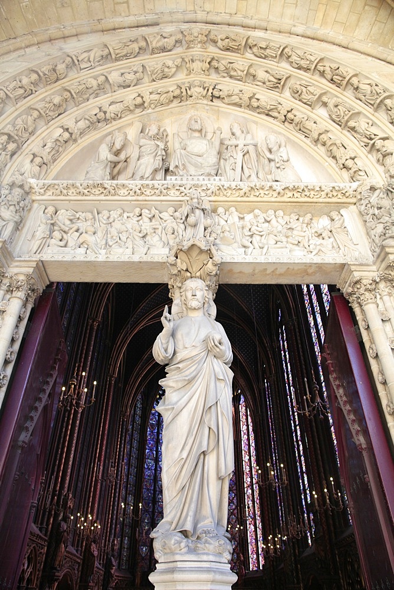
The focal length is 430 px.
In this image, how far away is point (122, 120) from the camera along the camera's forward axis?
6.80 metres

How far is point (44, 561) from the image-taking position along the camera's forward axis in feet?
27.8

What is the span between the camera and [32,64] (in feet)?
20.0

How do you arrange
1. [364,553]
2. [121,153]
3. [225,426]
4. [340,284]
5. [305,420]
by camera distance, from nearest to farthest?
[225,426], [364,553], [340,284], [121,153], [305,420]

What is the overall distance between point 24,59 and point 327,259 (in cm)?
507

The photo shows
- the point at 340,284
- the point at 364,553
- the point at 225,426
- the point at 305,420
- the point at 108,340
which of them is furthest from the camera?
the point at 108,340

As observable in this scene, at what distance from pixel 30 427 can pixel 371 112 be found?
19.7 feet

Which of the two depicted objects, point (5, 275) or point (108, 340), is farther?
point (108, 340)

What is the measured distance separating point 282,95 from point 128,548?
17.1 metres

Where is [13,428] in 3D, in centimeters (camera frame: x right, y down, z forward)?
(-187, 136, 442)

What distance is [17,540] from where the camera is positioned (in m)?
4.84

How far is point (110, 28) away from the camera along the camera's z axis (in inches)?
260

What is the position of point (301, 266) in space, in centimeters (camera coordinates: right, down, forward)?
(130, -35, 536)

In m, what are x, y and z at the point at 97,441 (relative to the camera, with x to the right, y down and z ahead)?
(-3.04, 4.46, 13.16)

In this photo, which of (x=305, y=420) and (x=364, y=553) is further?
(x=305, y=420)

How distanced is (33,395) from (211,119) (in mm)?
4991

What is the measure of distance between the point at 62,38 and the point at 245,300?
1058cm

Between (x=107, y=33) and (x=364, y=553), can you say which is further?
(x=107, y=33)

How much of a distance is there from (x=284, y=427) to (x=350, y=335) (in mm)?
8875

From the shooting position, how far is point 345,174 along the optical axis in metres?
6.02

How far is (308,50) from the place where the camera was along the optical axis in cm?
642

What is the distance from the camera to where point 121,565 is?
640 inches

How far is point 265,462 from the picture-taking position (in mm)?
15148
